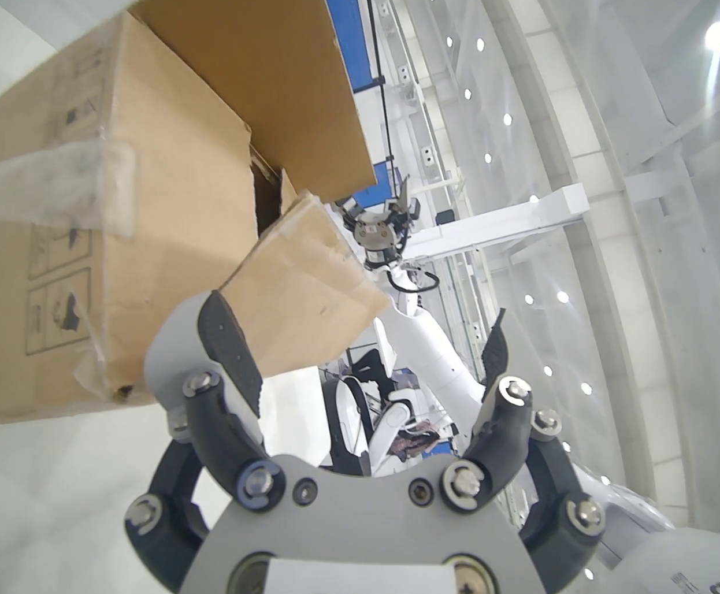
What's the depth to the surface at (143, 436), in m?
around 0.269 metres
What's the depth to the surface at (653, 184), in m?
around 5.378 metres
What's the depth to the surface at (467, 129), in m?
around 8.583 metres
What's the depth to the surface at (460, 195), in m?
around 8.869 metres
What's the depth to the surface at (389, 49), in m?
around 7.245 metres
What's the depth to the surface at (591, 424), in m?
around 7.372 metres
